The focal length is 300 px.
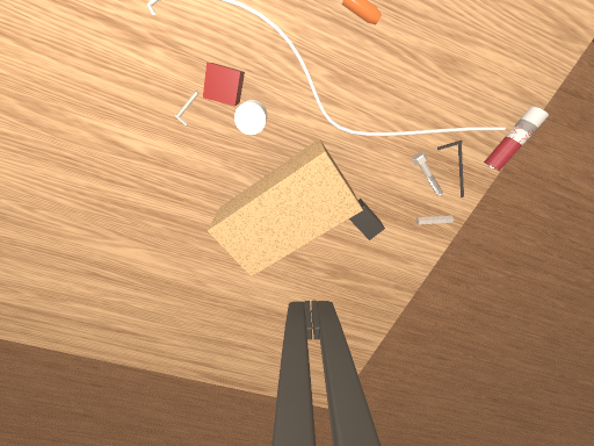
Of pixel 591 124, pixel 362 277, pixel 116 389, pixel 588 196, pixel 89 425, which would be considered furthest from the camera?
pixel 89 425

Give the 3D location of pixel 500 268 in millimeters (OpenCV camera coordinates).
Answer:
(884, 199, 1294)

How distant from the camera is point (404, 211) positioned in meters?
0.35

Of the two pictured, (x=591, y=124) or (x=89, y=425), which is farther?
(x=89, y=425)

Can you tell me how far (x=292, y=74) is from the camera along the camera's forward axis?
286mm

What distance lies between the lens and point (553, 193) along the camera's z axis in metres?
1.14

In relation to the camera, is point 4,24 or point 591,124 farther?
point 591,124

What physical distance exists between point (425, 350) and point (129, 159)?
5.329 feet

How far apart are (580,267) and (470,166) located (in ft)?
4.75

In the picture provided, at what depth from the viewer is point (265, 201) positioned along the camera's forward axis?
0.28m

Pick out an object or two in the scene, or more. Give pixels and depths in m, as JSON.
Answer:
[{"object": "cap", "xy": [251, 117], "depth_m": 0.277}, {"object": "bolt", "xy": [427, 172], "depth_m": 0.322}, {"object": "box", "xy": [284, 210], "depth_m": 0.286}, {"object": "hex key", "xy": [185, 108], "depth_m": 0.294}, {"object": "block", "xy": [367, 222], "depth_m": 0.334}]

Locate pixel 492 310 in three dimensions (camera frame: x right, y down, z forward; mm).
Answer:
(921, 413, 1404)

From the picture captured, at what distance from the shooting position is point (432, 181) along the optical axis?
1.075 feet

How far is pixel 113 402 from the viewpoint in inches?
65.29

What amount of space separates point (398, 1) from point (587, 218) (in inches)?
56.31

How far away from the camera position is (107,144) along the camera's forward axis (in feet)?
1.02

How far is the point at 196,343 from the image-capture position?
446mm

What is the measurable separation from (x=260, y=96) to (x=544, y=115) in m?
0.28
